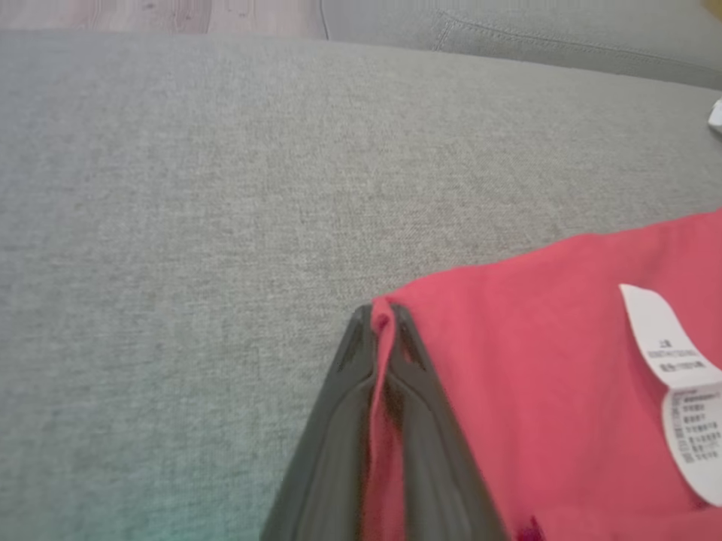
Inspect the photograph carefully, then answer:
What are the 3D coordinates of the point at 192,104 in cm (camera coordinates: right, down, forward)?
(-6.9, -6.8, 15.5)

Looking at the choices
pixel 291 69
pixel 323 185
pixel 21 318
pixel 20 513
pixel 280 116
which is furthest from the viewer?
pixel 291 69

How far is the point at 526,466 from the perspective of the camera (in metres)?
0.086

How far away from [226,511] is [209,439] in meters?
0.016

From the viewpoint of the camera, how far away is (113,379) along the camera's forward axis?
0.294ft

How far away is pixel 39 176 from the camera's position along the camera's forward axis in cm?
12.3

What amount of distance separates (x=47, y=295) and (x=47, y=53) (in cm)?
13.7

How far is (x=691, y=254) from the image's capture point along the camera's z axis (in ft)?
0.446

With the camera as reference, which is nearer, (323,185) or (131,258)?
(131,258)

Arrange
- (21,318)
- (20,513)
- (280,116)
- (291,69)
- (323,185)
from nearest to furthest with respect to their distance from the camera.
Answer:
(20,513) < (21,318) < (323,185) < (280,116) < (291,69)

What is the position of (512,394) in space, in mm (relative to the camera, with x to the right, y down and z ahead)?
(41, 34, 96)

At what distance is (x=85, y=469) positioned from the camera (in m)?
0.078

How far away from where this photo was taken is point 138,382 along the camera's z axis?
9.0cm

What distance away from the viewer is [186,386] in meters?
0.091

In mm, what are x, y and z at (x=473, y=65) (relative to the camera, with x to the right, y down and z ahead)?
(66, -121, 217)

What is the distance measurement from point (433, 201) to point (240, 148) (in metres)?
0.075

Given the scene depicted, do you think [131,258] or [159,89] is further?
[159,89]

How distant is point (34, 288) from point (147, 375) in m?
0.042

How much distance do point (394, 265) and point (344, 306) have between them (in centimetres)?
2.3

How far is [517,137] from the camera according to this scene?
0.175 m

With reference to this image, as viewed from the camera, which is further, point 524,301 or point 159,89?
point 159,89

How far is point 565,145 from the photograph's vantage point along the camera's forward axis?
17.8 centimetres

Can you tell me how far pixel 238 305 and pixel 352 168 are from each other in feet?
0.231
